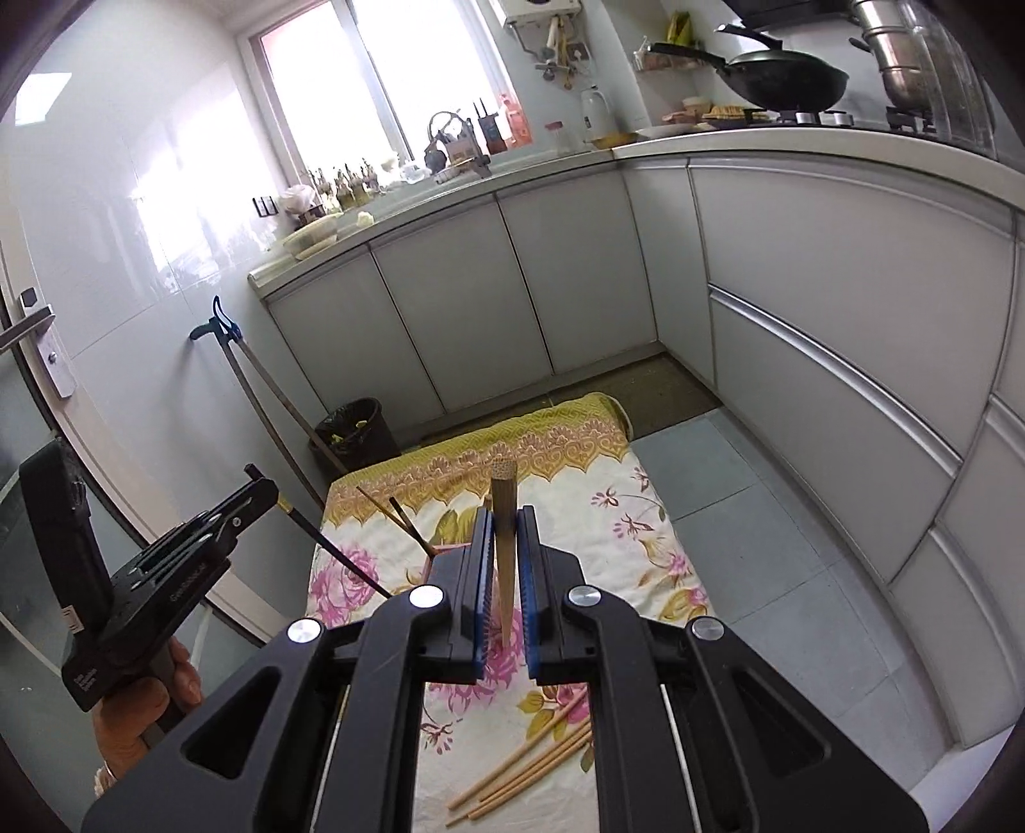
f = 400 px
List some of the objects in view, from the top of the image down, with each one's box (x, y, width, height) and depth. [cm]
white kettle: [582, 85, 36, 57]; 121.8 cm
orange plastic bottle: [498, 93, 35, 54]; 132.9 cm
floral tablecloth: [308, 393, 403, 440]; 58.4 cm
black trash bin: [310, 398, 90, 81]; 105.0 cm

